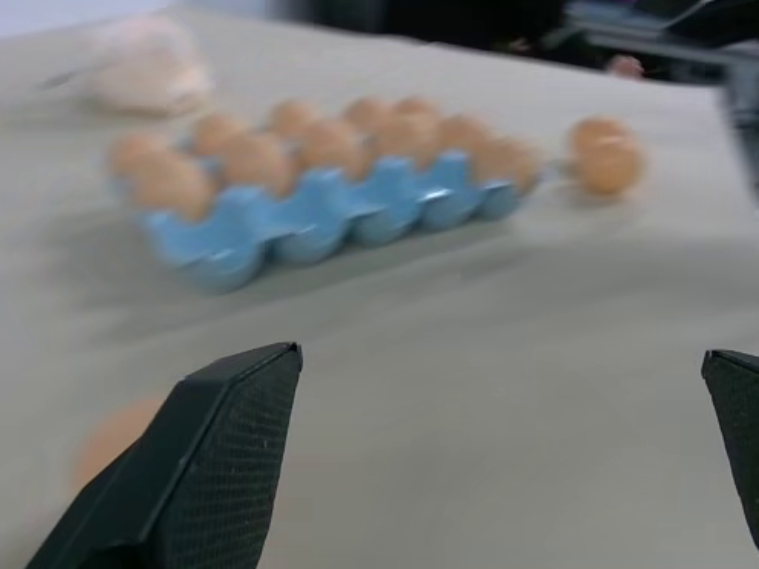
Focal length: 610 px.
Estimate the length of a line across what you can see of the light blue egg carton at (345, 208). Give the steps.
Physical size ≈ 17.8 cm
Endpoints: (160, 257), (471, 175)
Apparent size = sqrt((471 - 160)^2 + (257 - 175)^2) = 322 px
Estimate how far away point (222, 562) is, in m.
0.07
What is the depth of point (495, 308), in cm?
31.2
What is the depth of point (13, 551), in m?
0.17
